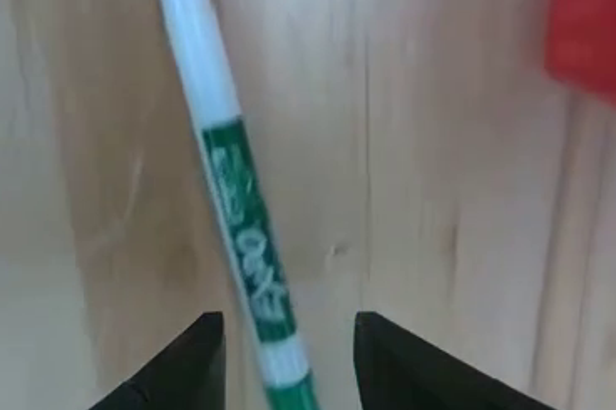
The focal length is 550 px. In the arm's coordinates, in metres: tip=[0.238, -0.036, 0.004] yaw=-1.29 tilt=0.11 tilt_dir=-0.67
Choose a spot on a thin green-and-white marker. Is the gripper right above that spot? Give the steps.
Thin green-and-white marker: at (245, 251)
Going straight down, the gripper lands at: (282, 310)
Error right in the picture ≈ -0.008 m
Error up in the picture ≈ 0.014 m
Picture right, in the arm's axes = (cos(yaw), sin(yaw)) = (cos(-1.29), sin(-1.29)) = (0.277, -0.961)
Picture up, in the arm's axes = (-sin(yaw), cos(yaw)) = (0.961, 0.277)
Move = error right × picture right + error up × picture up = -0.008 × (0.277, -0.961) + 0.014 × (0.961, 0.277) = (0.011, 0.012) m
Target = tip + move = (0.238, -0.036) + (0.011, 0.012) = (0.249, -0.024) m
Length of the move = √(0.011² + 0.012²) = 0.016 m
Lined up (within 0.02 m)? 0.016 < 0.02, so yes
